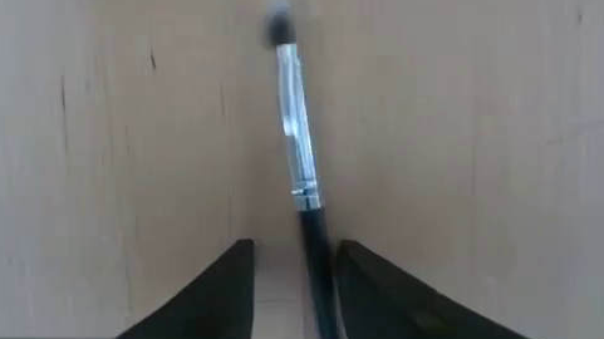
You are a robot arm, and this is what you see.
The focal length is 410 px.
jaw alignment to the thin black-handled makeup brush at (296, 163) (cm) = right by 0 and up by 3
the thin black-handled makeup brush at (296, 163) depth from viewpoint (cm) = 10
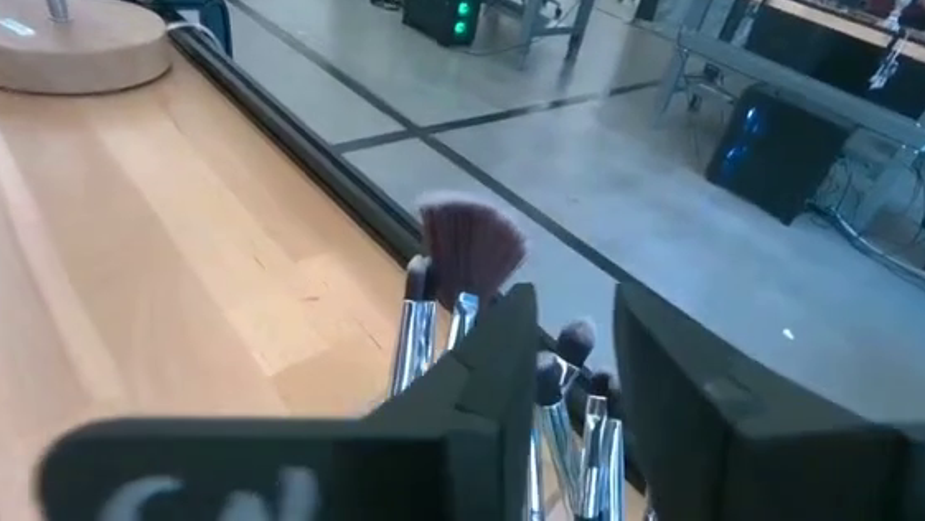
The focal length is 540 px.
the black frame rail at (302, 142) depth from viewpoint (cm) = 39
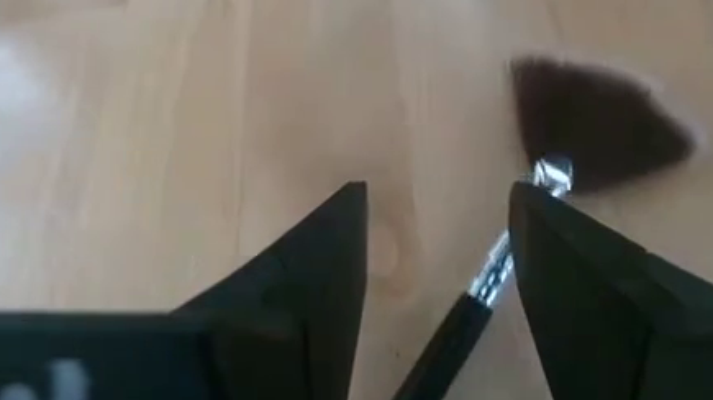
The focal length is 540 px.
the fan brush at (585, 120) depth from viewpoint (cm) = 14
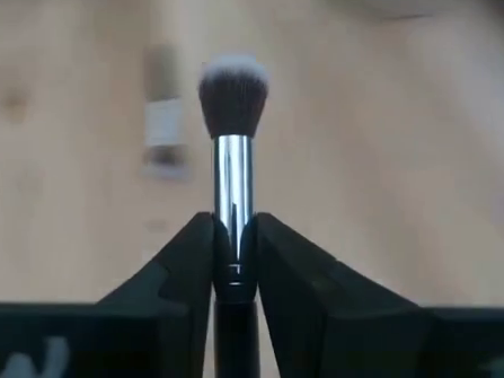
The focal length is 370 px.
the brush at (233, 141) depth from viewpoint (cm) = 10
